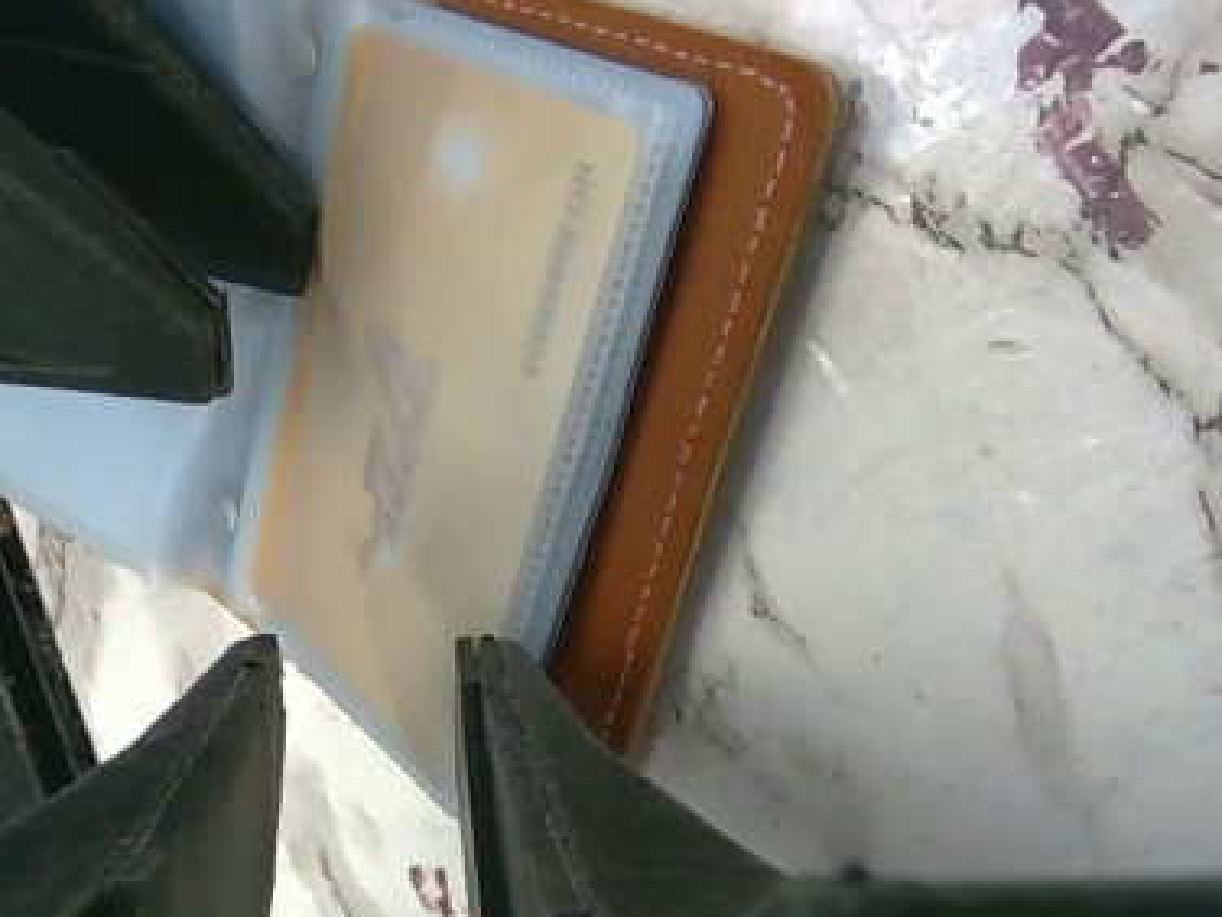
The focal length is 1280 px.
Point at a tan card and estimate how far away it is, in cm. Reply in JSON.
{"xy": [476, 183], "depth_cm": 15.0}
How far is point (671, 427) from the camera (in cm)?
14.1
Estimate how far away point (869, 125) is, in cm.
12.8
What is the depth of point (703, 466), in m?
0.14
